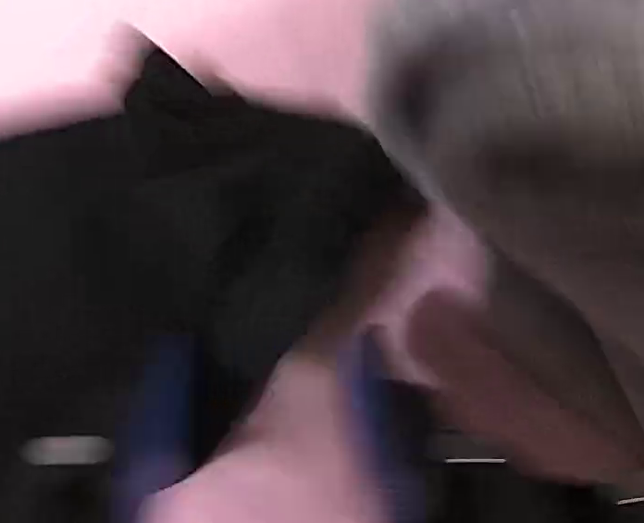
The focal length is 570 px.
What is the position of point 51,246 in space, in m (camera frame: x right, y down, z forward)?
(-0.099, -0.004, 0.192)

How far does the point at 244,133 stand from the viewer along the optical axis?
7.45 inches

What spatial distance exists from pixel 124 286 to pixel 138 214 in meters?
0.027

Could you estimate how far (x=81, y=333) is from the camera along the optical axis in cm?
18.1

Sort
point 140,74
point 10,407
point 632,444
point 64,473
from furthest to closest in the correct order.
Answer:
point 140,74, point 10,407, point 632,444, point 64,473

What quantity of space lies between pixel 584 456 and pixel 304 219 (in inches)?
4.41

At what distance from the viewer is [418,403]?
0.310 ft

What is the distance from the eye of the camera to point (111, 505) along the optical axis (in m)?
0.069

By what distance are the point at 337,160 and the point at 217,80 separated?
0.068 metres

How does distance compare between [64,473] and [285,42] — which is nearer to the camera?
[64,473]

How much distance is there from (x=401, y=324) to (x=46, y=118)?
6.47 inches

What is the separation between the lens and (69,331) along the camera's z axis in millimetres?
181

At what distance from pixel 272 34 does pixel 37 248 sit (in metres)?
0.127

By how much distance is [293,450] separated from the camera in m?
0.162

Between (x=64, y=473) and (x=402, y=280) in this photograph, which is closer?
(x=64, y=473)

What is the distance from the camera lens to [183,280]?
0.182m

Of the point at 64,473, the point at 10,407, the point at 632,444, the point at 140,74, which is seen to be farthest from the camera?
the point at 140,74

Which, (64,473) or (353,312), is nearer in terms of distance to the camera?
(64,473)

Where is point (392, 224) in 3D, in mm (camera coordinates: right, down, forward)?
(23, -12, 181)

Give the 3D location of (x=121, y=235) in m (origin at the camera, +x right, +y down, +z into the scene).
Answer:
(-0.070, -0.008, 0.191)

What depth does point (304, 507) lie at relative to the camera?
0.154 m

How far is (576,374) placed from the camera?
0.152m

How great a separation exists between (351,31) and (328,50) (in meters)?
0.014
